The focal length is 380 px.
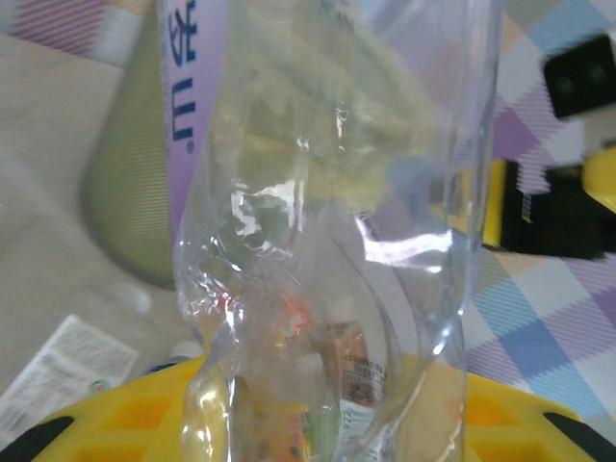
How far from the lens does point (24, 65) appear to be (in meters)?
0.445

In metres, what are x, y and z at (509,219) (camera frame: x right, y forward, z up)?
(0.138, 0.251, 0.008)

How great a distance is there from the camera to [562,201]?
0.234 meters

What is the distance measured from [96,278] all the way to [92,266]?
0.014 meters

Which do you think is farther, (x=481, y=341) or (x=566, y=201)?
(x=481, y=341)

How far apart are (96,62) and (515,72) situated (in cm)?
69.8

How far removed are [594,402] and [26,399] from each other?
797 millimetres

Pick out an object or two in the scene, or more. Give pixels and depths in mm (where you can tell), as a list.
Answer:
- pale table (38,192): 371 mm
- olive bin (125,192): 334 mm
- clear bottle (337,241)
- lilac label (197,77)
- white-labelled bottle (63,371): 257 mm

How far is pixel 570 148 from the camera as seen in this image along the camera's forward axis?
0.638 meters

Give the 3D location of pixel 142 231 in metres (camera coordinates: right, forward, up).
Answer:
(-0.146, 0.344, 0.001)

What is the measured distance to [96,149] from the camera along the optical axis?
36.6 cm

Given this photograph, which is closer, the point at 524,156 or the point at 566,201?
the point at 566,201

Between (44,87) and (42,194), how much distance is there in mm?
164

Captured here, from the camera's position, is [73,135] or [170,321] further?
[73,135]

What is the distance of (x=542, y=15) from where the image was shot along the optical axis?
650 millimetres

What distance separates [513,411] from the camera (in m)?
0.064

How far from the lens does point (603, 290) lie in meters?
0.608

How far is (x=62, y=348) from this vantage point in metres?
0.264
